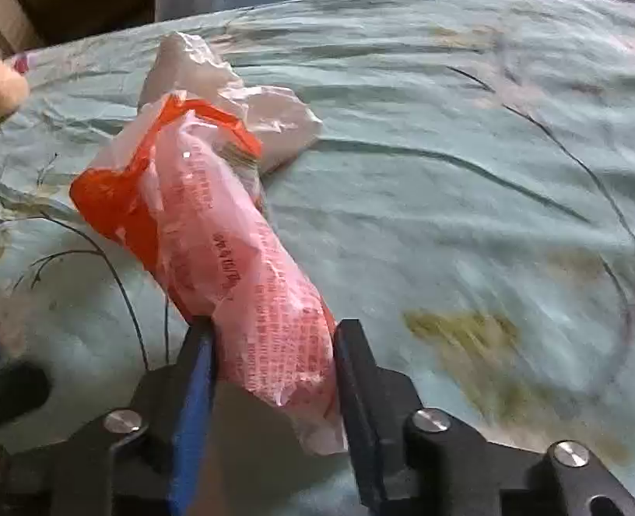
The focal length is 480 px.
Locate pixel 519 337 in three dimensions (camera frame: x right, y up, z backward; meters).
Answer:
(0.058, -0.023, -0.128)

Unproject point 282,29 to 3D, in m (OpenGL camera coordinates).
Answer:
(-0.020, 0.141, -0.273)

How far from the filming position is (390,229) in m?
0.164

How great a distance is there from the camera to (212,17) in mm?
326

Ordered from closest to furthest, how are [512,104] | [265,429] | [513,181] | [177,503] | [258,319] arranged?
[177,503]
[258,319]
[265,429]
[513,181]
[512,104]

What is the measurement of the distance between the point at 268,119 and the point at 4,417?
0.486 feet

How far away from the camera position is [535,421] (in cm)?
11.2

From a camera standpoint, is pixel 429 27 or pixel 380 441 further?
pixel 429 27

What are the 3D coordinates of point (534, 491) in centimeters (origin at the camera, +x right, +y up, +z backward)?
(3.8, -4.1, -7.0)

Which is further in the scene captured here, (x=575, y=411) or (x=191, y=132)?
(x=191, y=132)

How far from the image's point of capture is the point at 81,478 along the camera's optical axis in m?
0.063

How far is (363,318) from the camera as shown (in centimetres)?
14.7

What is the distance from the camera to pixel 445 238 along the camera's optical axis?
0.155m

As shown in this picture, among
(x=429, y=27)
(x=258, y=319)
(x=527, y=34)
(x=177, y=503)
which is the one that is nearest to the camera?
(x=177, y=503)

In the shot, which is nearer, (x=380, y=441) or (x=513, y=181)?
(x=380, y=441)

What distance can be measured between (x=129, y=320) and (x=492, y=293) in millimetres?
129

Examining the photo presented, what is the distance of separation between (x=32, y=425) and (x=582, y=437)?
7.25 inches

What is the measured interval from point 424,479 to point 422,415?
13 millimetres

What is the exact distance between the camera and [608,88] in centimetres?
16.9

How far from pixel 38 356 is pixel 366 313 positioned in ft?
0.444

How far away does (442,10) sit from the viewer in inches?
9.33

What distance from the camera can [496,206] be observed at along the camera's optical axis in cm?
15.5

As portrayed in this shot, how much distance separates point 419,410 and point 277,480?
5.7 cm
